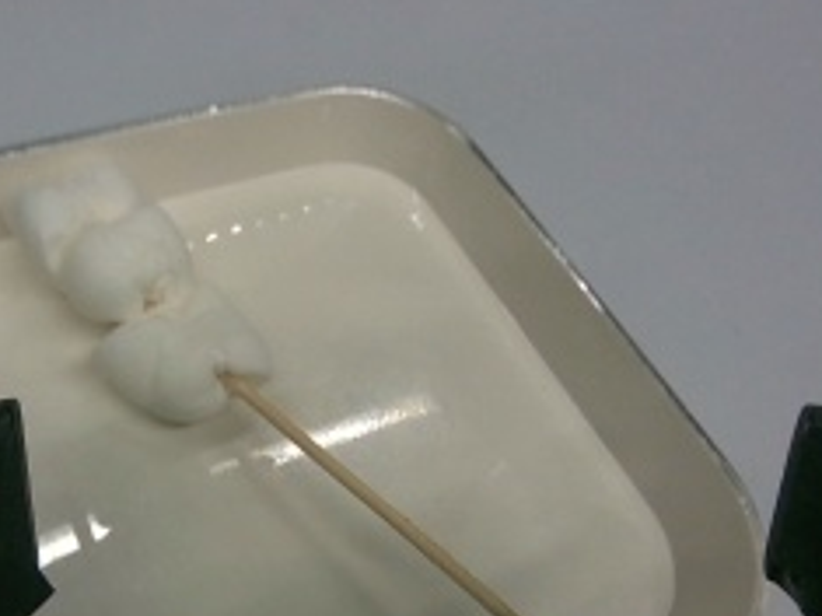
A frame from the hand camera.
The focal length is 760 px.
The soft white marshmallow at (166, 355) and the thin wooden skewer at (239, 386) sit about 15 mm from each other.
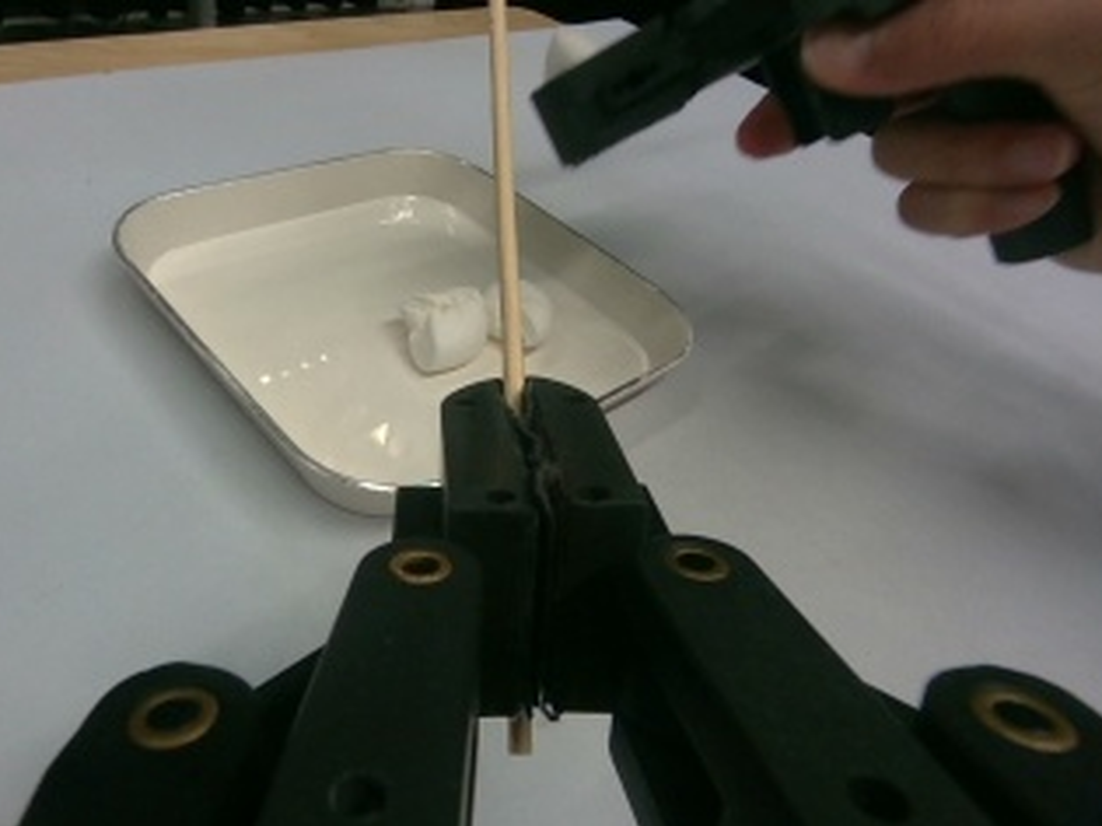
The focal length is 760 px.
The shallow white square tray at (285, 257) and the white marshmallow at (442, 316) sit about 73 mm from each other.
